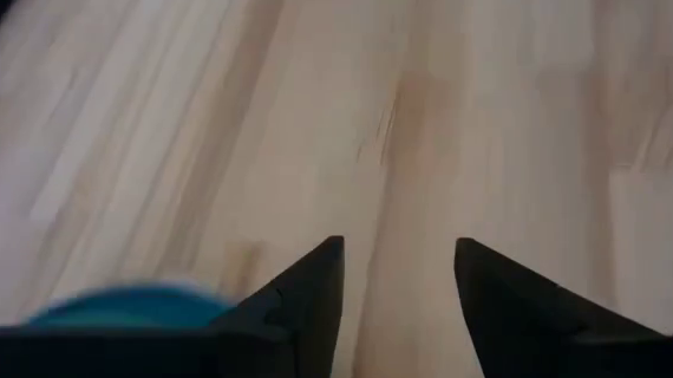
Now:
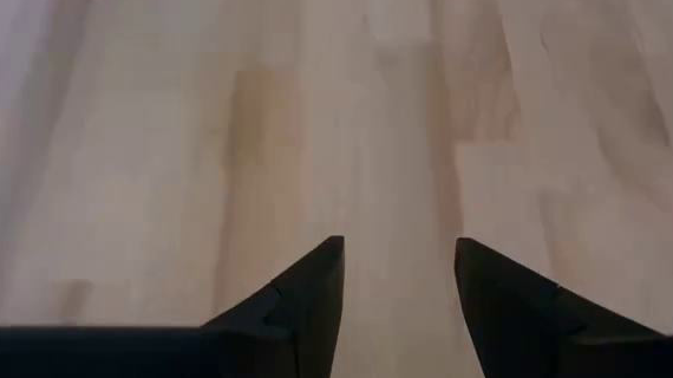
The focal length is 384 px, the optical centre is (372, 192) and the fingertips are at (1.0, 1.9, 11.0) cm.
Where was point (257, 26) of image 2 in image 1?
[422, 33]
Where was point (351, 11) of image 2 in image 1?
[513, 29]
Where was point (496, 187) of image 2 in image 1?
[653, 218]
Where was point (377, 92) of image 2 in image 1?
[533, 111]
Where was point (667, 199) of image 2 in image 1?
out of view
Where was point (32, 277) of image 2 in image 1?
[223, 231]
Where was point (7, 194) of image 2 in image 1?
[211, 158]
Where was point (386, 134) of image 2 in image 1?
[539, 152]
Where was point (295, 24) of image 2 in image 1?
[457, 35]
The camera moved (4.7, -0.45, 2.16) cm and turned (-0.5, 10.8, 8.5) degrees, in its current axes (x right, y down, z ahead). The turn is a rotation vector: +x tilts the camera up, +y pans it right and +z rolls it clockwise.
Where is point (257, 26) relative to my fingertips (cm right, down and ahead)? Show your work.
Same point in image 1: (422, 33)
Lens distortion: small
Corrected for the turn = (422, 33) rotated by (0.5, -10.8, -8.5) degrees = (325, 29)
Disparity in x = 325 - 257 = 68 px
Pixels from centre = 325 - 372 = -47 px
Depth = (focal length * move right - pixels from centre * move ahead) / disparity = (384 * 4.7 - (-47) * 2.16) / 68 = (1804.8 - (-101.52)) / 68 = 1906.32 / 68 = 28.0 cm
Right of the camera = (x - centre x) * depth / focal length = (257 - 372) * 28.0 / 384 = -8.4 cm
Down from the camera = (y - centre y) * depth / focal length = (26 - 192) * 28.0 / 384 = -12.1 cm
Offset = (right, down, depth) - fingertips = (-8.4, -12.1, 28.0) - (1.0, 1.9, 11.0) = (-9.4, -14.0, 17.0) cm
Between the fingers? no
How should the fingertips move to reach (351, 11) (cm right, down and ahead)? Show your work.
Same point in image 1: (513, 29)
Lens distortion: small
Corrected for the turn = (513, 29) rotated by (0.5, -10.8, -8.5) degrees = (412, 19)
Disparity in x = 412 - 351 = 61 px
Pixels from centre = 412 - 372 = 40 px
Depth = (focal length * move right - pixels from centre * move ahead) / disparity = (384 * 4.7 - 40 * 2.16) / 61 = (1804.8 - 86.4) / 61 = 1718.4 / 61 = 28.2 cm
Right of the camera = (x - centre x) * depth / focal length = (351 - 372) * 28.2 / 384 = -1.5 cm
Down from the camera = (y - centre y) * depth / focal length = (11 - 192) * 28.2 / 384 = -13.3 cm
Offset = (right, down, depth) - fingertips = (-1.5, -13.3, 28.2) - (1.0, 1.9, 11.0) = (-2.5, -15.2, 17.2) cm
Between the fingers? no
